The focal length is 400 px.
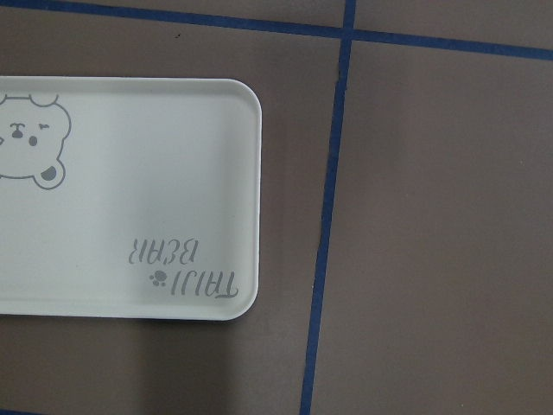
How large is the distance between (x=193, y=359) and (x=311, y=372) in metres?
0.113

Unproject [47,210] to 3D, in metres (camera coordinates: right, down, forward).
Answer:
(-0.219, 0.004, 0.381)

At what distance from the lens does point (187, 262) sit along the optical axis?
0.379 meters

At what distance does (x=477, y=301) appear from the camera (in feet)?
1.240

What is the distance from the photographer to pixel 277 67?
1.239ft

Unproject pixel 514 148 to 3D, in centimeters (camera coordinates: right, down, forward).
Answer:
(22.3, -5.5, 37.6)

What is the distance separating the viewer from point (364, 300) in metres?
0.379

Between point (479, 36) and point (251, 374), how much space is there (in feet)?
1.268

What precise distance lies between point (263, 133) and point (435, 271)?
0.208m

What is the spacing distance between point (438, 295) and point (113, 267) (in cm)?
31.0

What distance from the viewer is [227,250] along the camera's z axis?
0.378 m

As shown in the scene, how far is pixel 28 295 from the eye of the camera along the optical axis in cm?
38.1

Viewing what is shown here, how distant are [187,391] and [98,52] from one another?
33.4 centimetres

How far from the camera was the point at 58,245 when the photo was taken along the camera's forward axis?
1.249 ft

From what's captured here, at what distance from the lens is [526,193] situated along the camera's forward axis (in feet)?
1.234

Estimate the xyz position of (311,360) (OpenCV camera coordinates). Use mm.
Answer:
(32, 147, 381)

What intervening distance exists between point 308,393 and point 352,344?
6.3cm

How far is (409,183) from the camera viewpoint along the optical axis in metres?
0.377
